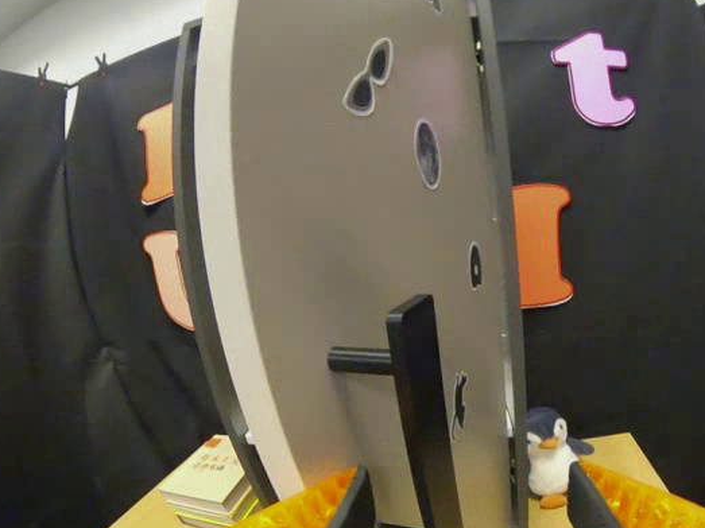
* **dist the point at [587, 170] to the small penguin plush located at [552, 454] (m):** 0.61
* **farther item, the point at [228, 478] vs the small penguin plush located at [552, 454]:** point at [228, 478]
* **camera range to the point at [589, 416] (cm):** 78
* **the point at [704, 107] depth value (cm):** 65
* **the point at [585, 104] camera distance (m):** 0.74
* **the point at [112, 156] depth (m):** 1.03
